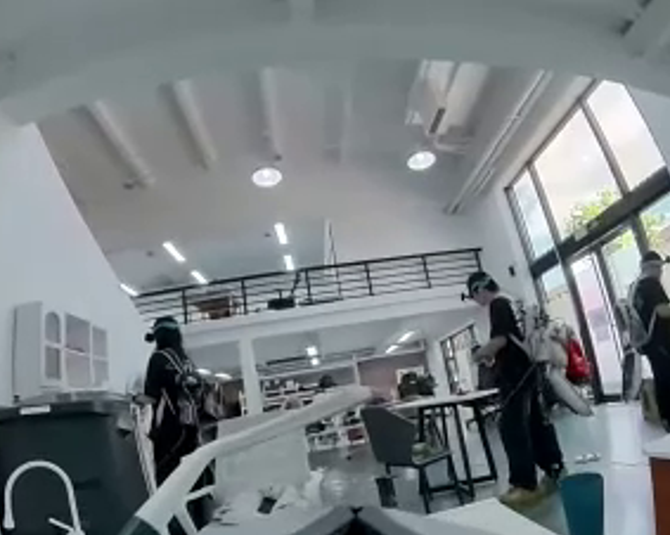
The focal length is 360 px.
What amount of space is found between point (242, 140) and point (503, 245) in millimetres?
5554

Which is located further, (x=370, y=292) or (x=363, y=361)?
(x=363, y=361)

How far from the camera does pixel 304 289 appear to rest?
24.920 feet

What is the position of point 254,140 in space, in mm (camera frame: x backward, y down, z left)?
(-7213, -2589, 1629)

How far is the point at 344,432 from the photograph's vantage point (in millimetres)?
6536

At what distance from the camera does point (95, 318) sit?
324.2cm

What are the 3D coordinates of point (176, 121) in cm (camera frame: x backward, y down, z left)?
(-645.6, -279.7, 296.9)

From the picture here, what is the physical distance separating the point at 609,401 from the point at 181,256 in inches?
353.48

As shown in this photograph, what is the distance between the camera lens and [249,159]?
7806mm

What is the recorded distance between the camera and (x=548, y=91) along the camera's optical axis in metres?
4.649

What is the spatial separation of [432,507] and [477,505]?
1.448 m

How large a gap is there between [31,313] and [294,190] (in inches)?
243.60

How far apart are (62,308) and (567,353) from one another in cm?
631.7

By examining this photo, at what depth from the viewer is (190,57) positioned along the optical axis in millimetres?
1401

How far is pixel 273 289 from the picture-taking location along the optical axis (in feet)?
24.349

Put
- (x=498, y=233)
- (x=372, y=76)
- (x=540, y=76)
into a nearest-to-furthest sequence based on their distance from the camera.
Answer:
(x=540, y=76), (x=372, y=76), (x=498, y=233)

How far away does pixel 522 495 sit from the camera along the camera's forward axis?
180.2cm

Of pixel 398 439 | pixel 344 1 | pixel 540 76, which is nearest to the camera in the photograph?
pixel 344 1

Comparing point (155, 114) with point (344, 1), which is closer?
point (344, 1)

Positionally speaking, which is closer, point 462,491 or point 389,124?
point 462,491

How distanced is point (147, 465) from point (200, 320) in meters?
5.712

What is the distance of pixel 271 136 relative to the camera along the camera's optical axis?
6.872 metres

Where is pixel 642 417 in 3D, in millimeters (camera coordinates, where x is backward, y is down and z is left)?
(-2856, 1508, -3352)
